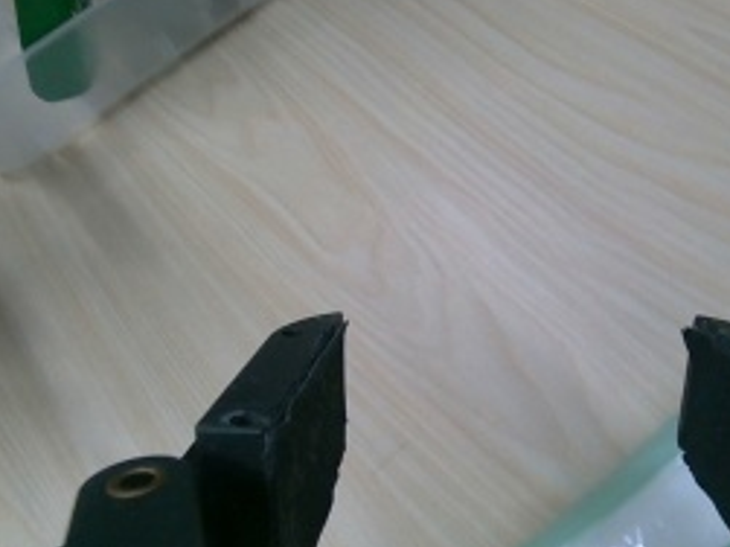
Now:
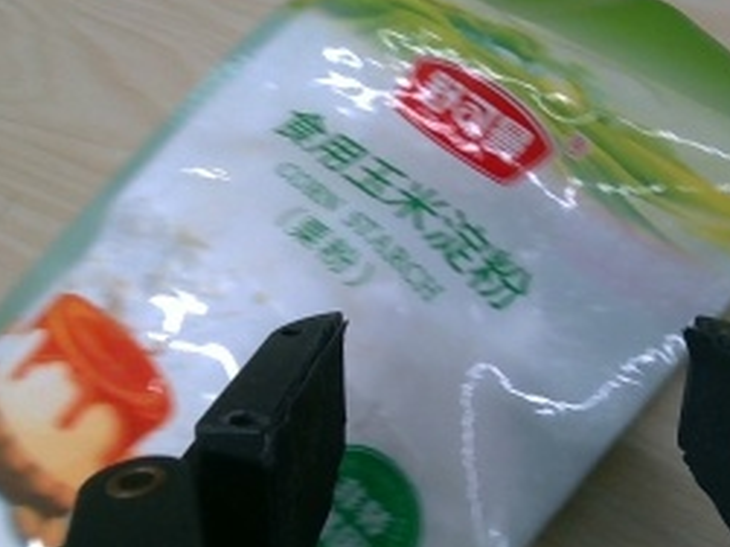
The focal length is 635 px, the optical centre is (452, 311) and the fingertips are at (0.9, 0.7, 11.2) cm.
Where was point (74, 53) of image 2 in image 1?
[473, 317]
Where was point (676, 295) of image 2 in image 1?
out of view
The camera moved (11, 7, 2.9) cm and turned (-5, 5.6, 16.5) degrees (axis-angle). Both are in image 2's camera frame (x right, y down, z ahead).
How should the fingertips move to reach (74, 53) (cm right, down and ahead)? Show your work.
Same point in image 1: (473, 317)
Lens distortion: small
Corrected for the turn = (473, 317) rotated by (5, -5.6, -16.5) degrees = (405, 265)
Shift in x = 405 - 74 = 331 px
Pixels from centre = 405 - 452 = -47 px
Depth = (focal length · move right - pixels from centre · move ahead) / shift = (635 · 11 - (-47) · 2.9) / 331 = (6985 - (-136.3)) / 331 = 7121.3 / 331 = 21.5 cm
Right of the camera ≈ -13.0 cm
Down from the camera ≈ -8.8 cm
From the fingertips = (right, down, depth) - fingertips = (-13.0, -8.8, 21.5) - (0.9, 0.7, 11.2) = (-13.9, -9.5, 10.3) cm
Between the fingers? no
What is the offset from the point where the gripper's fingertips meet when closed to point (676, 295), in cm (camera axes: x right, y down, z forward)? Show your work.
Same point in image 1: out of view, so can't triangulate
Depth ≈ 13.1 cm
Right of the camera = (x - centre x) · depth / focal length = (676 - 452) · 13.1 / 635 = 4.6 cm
Down from the camera = (y - centre y) · depth / focal length = (295 - 311) · 13.1 / 635 = -0.3 cm
From the fingertips = (right, down, depth) - fingertips = (4.6, -0.3, 13.1) - (0.9, 0.7, 11.2) = (3.7, -1.0, 1.9) cm
Between the fingers? no
